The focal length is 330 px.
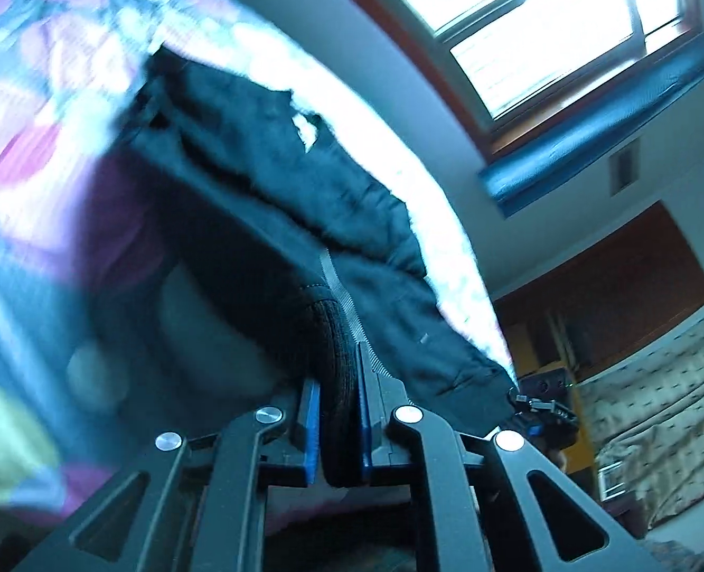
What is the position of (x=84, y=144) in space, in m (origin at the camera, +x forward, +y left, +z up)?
(0.166, 0.199, 0.104)

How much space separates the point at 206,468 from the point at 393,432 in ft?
0.159

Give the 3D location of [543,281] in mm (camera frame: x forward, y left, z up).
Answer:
(2185, -1460, 20)

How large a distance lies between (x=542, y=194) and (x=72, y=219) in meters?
1.569

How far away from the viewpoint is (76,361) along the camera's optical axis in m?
0.124

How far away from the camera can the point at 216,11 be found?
0.432 meters

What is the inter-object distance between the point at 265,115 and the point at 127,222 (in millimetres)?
294

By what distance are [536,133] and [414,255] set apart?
1.170m

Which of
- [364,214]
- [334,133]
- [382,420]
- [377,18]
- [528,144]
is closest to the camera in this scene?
[382,420]

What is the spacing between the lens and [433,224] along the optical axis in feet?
2.675

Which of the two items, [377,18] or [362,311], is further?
[377,18]

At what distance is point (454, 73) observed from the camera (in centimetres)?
99.5

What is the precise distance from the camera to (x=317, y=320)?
0.106m

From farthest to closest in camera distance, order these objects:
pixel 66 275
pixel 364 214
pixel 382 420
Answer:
pixel 364 214 > pixel 66 275 > pixel 382 420

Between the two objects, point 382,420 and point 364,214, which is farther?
point 364,214

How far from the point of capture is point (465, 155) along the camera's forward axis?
1.255 metres

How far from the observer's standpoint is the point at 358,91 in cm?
93.5

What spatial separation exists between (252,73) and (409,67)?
680mm

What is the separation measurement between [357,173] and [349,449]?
0.513m

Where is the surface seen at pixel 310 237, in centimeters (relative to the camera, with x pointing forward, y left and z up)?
(35.1, 4.5, 5.3)

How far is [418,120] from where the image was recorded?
1.072 metres

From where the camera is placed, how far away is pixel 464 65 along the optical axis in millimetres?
1048

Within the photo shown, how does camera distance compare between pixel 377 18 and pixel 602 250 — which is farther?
pixel 602 250
